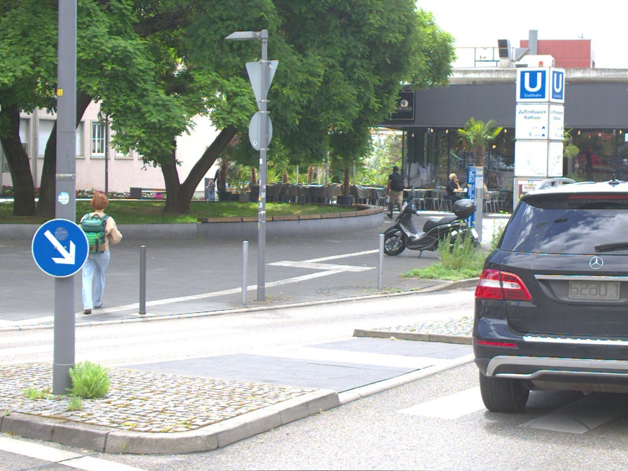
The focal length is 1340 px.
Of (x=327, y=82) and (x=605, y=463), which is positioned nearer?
(x=605, y=463)

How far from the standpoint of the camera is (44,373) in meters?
11.4

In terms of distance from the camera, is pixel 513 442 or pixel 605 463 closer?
pixel 605 463

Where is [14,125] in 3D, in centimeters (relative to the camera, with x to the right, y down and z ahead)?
(-732, -268, 3286)

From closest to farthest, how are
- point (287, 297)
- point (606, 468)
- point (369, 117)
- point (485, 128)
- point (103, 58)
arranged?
point (606, 468) < point (287, 297) < point (103, 58) < point (369, 117) < point (485, 128)

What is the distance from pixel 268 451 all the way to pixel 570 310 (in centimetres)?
220

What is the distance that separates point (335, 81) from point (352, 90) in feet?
1.43

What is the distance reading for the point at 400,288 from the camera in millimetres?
22971

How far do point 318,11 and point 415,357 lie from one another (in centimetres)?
1690

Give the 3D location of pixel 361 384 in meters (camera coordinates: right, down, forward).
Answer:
(0.41, 1.28, 11.61)

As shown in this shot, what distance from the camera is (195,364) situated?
13.1 m

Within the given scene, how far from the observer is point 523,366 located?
880 cm

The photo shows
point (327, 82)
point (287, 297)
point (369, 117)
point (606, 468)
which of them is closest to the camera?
point (606, 468)

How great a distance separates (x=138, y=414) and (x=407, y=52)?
78.6ft

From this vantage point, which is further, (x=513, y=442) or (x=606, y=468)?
(x=513, y=442)

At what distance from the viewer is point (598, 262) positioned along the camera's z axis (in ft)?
28.6

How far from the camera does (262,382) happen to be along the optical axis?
1181 cm

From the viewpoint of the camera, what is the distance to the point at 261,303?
20.2 m

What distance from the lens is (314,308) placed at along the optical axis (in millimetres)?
19840

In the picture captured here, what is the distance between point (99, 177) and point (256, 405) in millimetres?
50946

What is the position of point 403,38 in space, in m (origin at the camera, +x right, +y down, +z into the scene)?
(2.05, -4.46, 30.68)

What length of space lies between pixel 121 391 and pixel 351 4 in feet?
69.6

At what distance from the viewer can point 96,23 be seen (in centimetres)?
2588
